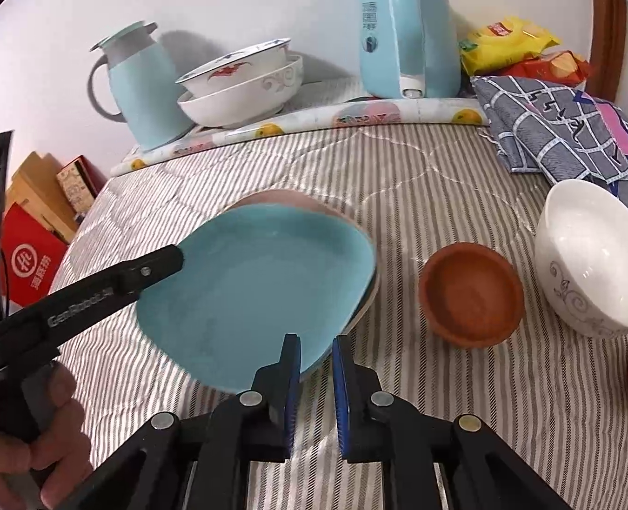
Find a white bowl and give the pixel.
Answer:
(599, 270)

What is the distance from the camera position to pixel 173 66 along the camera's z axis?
0.380 m

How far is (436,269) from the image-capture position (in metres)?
0.173

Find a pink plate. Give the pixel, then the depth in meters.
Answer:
(282, 198), 0.207 meters

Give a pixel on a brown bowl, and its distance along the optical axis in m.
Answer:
(471,296), 0.173 m

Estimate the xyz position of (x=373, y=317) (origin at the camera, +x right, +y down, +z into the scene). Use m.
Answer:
(0.041, 0.043, 0.191)

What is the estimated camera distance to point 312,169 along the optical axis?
0.970 feet

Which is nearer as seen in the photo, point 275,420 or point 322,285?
point 275,420

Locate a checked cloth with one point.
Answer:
(566, 125)

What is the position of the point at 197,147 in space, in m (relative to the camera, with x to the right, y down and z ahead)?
(-0.167, -0.157, 0.369)

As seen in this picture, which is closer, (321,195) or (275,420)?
(275,420)

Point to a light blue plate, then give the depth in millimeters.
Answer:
(258, 280), 177 millimeters

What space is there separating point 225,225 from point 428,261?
0.465 ft

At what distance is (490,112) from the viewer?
0.800ft

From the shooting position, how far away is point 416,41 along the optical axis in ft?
0.714

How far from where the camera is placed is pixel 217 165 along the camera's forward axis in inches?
13.66

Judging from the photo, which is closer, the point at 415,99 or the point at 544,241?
the point at 544,241

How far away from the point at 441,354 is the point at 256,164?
11.01 inches

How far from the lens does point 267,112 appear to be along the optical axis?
1.152ft

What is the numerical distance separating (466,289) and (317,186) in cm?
17.0

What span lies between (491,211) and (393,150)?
124 mm

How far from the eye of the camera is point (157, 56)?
335mm
